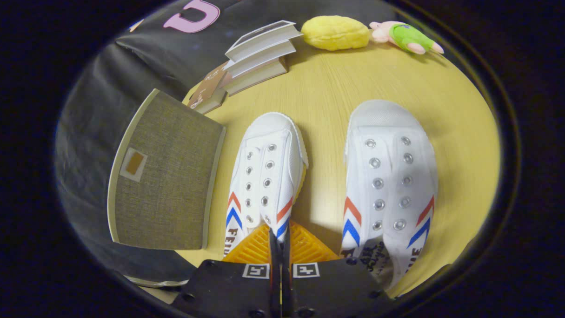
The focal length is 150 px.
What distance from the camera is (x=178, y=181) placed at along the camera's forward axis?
7.25 inches

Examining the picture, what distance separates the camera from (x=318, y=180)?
157 mm

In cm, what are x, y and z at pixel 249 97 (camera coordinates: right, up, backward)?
(-6.6, 14.4, -28.0)

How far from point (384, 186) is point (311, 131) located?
4.59 inches

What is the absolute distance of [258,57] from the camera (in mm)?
234

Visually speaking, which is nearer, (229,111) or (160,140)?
(160,140)

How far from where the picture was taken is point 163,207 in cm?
15.4

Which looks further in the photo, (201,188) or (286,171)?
(201,188)

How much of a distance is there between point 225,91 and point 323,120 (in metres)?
0.290

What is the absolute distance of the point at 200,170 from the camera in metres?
0.223

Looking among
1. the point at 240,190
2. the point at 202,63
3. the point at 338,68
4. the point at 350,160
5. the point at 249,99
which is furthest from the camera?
the point at 202,63

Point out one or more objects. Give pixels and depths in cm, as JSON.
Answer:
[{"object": "stacked books", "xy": [254, 57], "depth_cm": 23.5}, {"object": "storage box", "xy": [166, 172], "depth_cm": 16.7}]

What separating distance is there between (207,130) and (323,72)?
230 mm

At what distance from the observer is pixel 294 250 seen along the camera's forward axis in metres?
0.088

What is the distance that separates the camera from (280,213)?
0.115 m

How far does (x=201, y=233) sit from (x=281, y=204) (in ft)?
0.621

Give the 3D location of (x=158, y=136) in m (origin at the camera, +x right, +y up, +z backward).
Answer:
(-0.172, 0.039, -0.158)

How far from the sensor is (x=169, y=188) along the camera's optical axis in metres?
0.169
